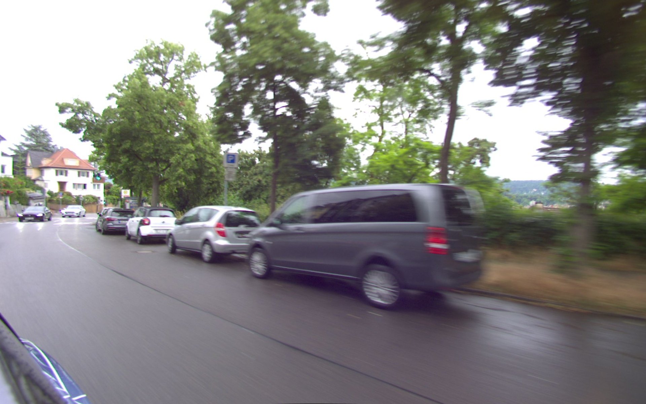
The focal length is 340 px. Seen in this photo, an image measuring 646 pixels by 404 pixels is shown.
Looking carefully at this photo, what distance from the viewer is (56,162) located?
74.0 meters

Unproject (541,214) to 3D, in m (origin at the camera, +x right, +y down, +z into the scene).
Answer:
(6.40, 0.39, 9.62)

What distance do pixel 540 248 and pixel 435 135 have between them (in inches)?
748

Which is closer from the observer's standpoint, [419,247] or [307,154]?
[419,247]

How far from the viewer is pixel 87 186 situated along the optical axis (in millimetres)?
77893

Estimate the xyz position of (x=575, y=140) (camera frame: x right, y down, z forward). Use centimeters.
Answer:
(601, -136, 785)

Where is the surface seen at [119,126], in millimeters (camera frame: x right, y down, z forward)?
(-11914, -4321, 20174)

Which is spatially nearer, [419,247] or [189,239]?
[419,247]

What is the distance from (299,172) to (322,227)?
5238 mm

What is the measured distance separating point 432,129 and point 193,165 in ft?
60.4

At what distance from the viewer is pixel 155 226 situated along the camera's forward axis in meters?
13.7

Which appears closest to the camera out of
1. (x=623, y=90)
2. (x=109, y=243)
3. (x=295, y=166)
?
(x=623, y=90)

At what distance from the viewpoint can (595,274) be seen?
230 inches

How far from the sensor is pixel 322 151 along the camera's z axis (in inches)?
396

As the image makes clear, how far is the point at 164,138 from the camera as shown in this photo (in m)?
21.4

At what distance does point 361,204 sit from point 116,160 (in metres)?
23.2

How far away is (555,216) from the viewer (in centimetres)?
969

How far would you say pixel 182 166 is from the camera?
20.9 m

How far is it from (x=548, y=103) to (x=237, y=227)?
25.2 ft

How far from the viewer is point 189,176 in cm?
2168

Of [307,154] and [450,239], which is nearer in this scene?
[450,239]

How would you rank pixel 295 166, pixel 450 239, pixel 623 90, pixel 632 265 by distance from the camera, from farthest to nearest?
pixel 295 166
pixel 632 265
pixel 623 90
pixel 450 239

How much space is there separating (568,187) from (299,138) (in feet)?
51.6
